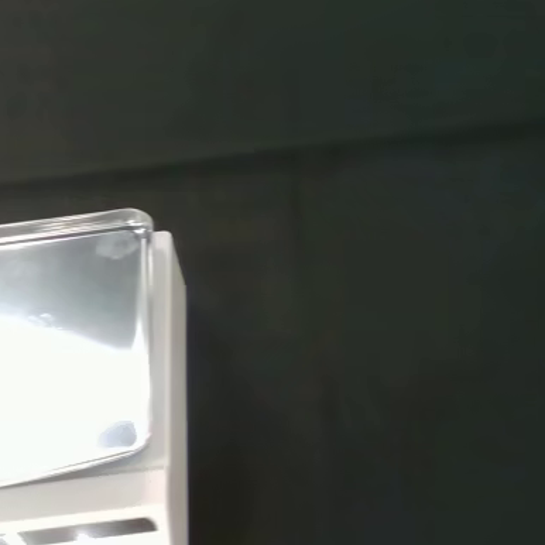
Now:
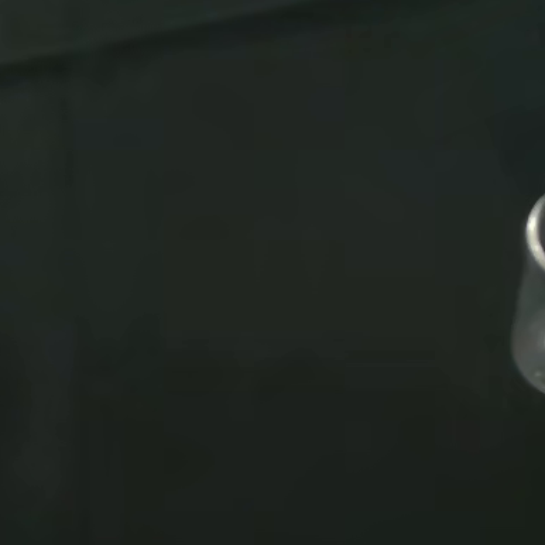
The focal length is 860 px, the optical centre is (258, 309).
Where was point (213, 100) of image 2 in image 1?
[417, 194]
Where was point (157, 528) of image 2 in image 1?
[404, 518]
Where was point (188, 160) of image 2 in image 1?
[400, 238]
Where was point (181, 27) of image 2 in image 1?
[384, 135]
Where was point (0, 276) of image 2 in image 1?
[254, 316]
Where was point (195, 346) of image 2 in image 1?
[421, 382]
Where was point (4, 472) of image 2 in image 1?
[274, 465]
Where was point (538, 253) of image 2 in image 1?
out of view
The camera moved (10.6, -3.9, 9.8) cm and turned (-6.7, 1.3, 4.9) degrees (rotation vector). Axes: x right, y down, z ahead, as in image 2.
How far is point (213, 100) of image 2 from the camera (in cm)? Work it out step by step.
Match in image 1: (417, 194)
Lens distortion: small
With the camera's turn undone = (417, 194) rotated by (6.7, -1.3, -4.9) degrees = (385, 78)
Disparity in x = 385 − 213 = 172 px
Pixels from centre = 385 − 258 = 127 px
Depth = (focal length × move right − pixels from centre × move ahead) / disparity = (860 × 10.6 − 127 × 9.8) / 172 = (9116 − 1244.6) / 172 = 7871.4 / 172 = 45.8 cm
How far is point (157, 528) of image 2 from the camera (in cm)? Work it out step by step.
Match in image 1: (404, 518)
Lens distortion: small
With the camera's turn undone = (404, 518) rotated by (6.7, -1.3, -4.9) degrees = (394, 402)
Disparity in x = 394 − 157 = 237 px
Pixels from centre = 394 − 258 = 136 px
Depth = (focal length × move right − pixels from centre × move ahead) / disparity = (860 × 10.6 − 136 × 9.8) / 237 = (9116 − 1332.8) / 237 = 7783.2 / 237 = 32.8 cm
